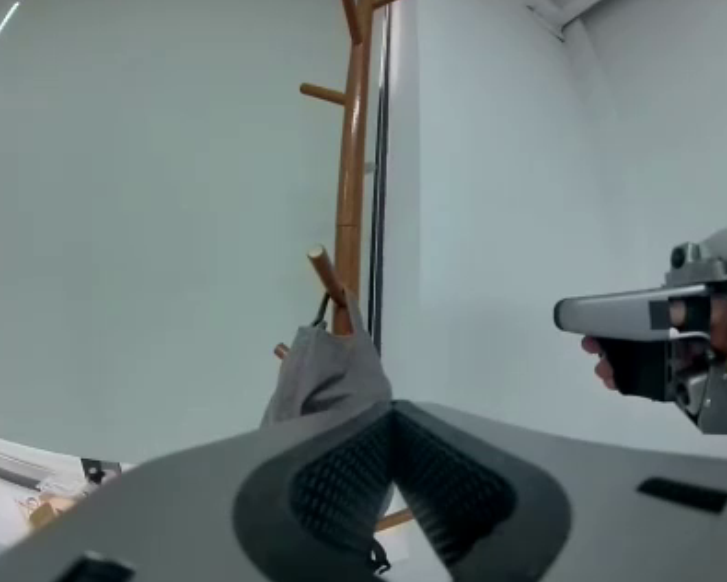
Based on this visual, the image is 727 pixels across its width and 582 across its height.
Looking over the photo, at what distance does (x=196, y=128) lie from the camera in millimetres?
650

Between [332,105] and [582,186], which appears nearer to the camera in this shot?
[332,105]

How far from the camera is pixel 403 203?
73.2 centimetres

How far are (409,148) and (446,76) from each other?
0.942 ft

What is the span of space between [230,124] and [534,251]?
1.010 meters

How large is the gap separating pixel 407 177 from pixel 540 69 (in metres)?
0.924

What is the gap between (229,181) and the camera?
69.5 centimetres

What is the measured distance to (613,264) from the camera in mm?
941

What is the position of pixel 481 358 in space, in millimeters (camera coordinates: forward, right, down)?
(724, 325, 191)

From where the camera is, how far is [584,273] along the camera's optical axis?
2.918ft

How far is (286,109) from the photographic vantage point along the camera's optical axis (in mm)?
733

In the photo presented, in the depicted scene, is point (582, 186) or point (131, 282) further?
point (582, 186)

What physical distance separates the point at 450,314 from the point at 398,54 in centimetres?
87.6

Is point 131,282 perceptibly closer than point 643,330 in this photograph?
No

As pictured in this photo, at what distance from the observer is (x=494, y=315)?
29.00 inches

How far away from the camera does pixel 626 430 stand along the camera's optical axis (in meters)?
0.830

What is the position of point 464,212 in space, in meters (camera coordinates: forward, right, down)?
(0.700, 0.273, -0.212)

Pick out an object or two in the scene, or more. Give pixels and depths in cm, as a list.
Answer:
- coat stand [352, 168]: 31.5 cm
